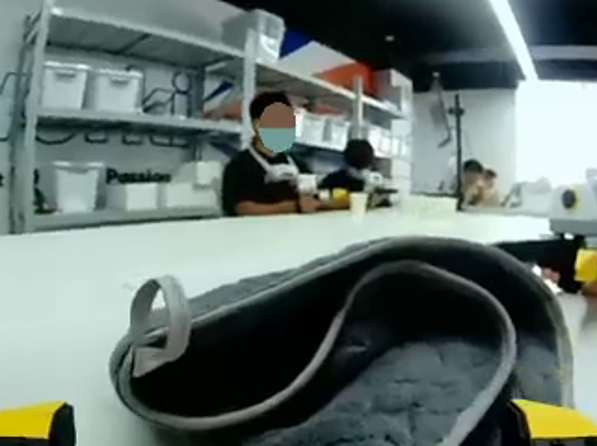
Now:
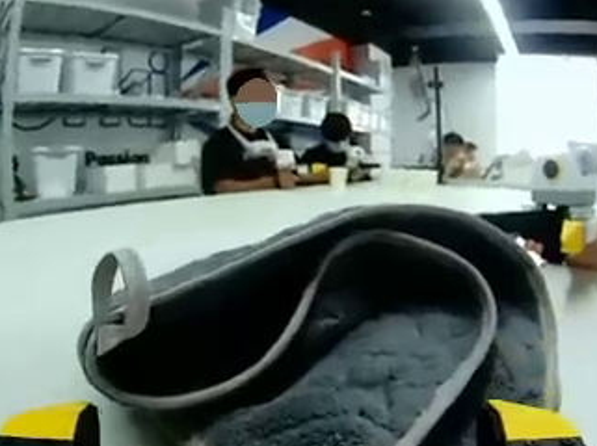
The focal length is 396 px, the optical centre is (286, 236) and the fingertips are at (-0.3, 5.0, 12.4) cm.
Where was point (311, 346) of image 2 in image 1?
[338, 372]
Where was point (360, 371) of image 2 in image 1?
[385, 398]
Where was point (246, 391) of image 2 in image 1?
[275, 414]
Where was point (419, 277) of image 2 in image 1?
[442, 307]
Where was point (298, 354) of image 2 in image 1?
[326, 379]
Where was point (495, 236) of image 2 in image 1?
[514, 267]
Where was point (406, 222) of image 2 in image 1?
[432, 254]
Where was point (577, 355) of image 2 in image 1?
[592, 384]
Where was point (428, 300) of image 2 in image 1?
[450, 329]
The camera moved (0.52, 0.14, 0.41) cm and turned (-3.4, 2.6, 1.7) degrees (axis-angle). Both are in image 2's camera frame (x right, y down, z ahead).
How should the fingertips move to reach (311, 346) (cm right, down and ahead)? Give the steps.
In image 1: (338, 372)
Lens distortion: too large to triangulate
Depth: about 14.5 cm
Right of the camera: about 0.9 cm
Down from the camera: about 4.2 cm
From the fingertips = (right, down, depth) - fingertips = (0.9, 4.2, 14.5) - (-0.3, 5.0, 12.4) = (1.2, -0.8, 2.1) cm
Between the fingers? no
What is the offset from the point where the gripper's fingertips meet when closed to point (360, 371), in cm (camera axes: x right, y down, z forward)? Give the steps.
In image 1: (385, 398)
Lens distortion: too large to triangulate
Depth: about 13.0 cm
Right of the camera: about 2.6 cm
Down from the camera: about 4.7 cm
From the fingertips = (right, down, depth) - fingertips = (2.6, 4.7, 13.0) - (-0.3, 5.0, 12.4) = (2.9, -0.3, 0.6) cm
Between the fingers? maybe
